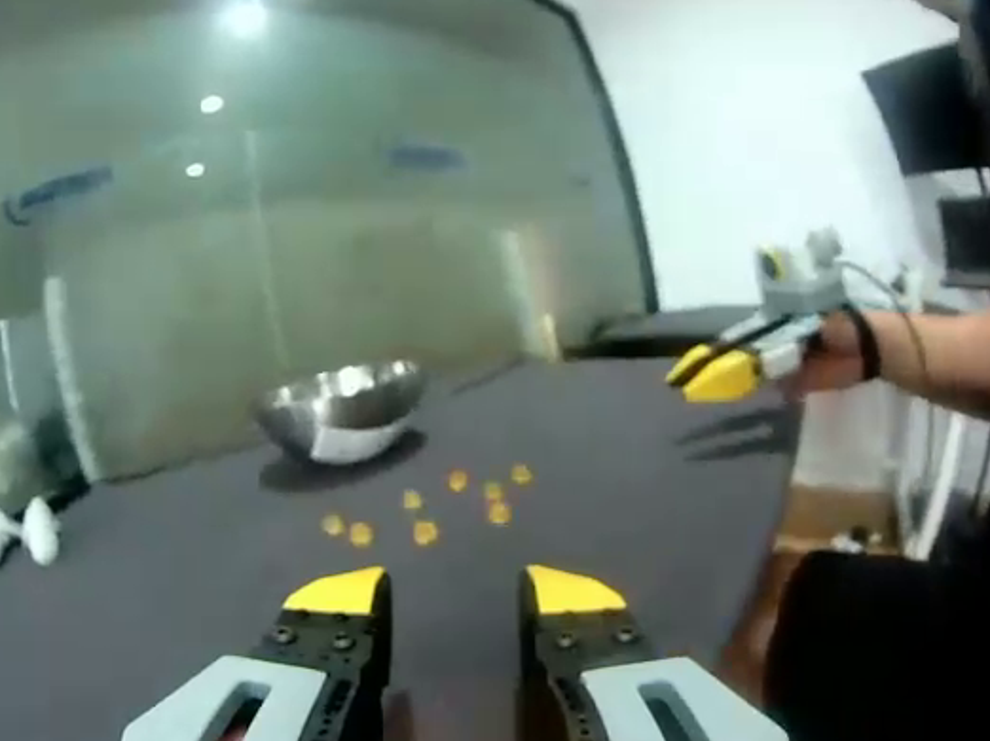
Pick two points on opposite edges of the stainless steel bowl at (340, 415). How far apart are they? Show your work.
True span ≈ 16.7 cm
Opposite edges: (269, 435), (420, 397)
Span in pixels = √((420 − 269)² + (435 − 397)²) = 156 px
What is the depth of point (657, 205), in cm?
136.7
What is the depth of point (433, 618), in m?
0.177
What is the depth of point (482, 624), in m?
0.167
